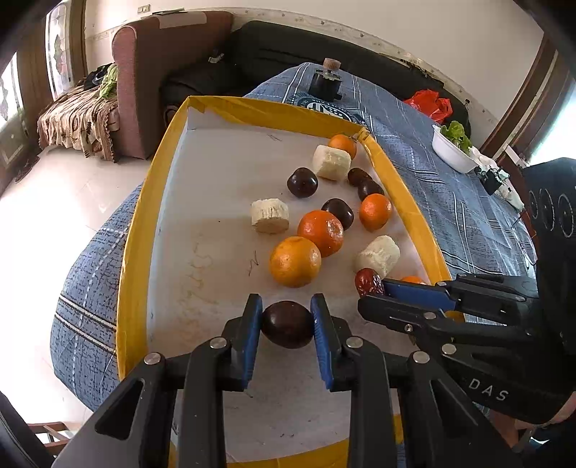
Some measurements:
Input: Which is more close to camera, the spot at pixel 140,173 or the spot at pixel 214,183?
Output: The spot at pixel 214,183
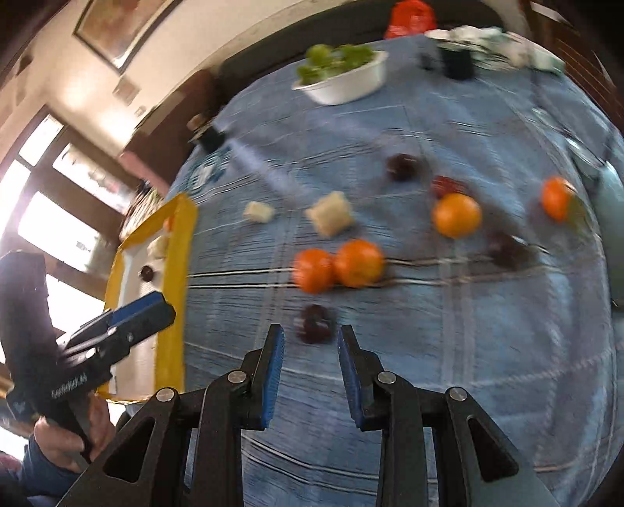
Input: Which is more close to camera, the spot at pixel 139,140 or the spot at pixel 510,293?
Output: The spot at pixel 510,293
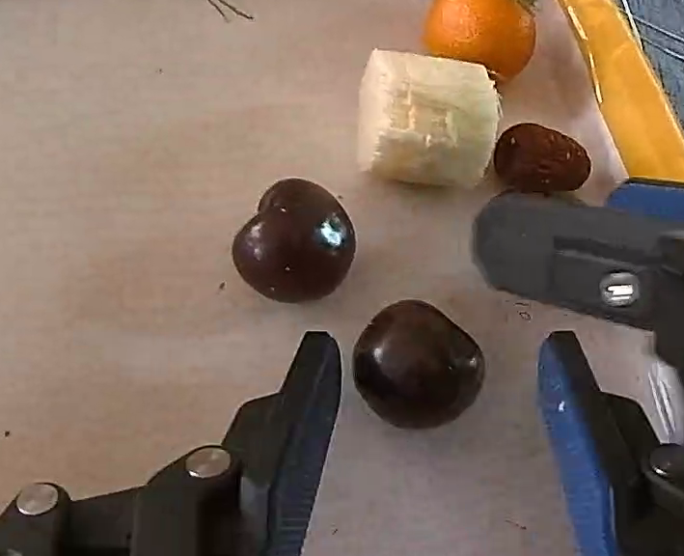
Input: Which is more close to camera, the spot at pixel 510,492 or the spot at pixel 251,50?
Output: The spot at pixel 510,492
